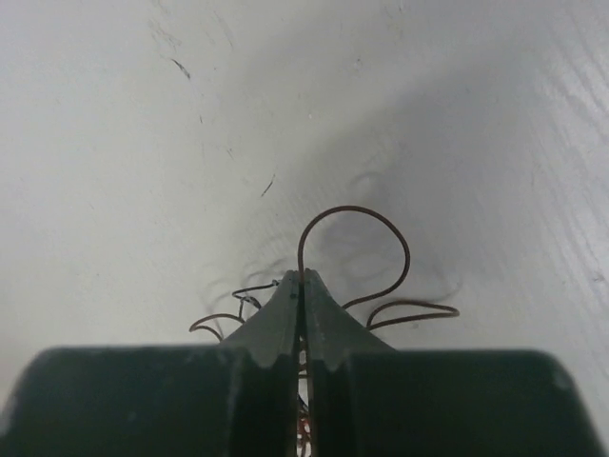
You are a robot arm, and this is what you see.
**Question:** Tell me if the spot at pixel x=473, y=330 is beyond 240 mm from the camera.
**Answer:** No

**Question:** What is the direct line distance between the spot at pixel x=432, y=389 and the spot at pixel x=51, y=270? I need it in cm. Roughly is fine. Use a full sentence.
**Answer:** The direct distance between the spot at pixel x=432, y=389 and the spot at pixel x=51, y=270 works out to 33 cm.

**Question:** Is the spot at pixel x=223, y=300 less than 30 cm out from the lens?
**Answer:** Yes

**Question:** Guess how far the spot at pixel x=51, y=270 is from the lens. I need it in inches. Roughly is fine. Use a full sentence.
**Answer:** Relative to the camera, the spot at pixel x=51, y=270 sits at a depth of 11 in.

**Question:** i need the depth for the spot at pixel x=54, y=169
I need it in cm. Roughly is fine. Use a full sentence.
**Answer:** The spot at pixel x=54, y=169 sits 24 cm from the camera.

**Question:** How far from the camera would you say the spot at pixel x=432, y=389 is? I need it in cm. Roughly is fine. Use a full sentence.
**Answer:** Seen from the camera, the spot at pixel x=432, y=389 lies at a depth of 3 cm.

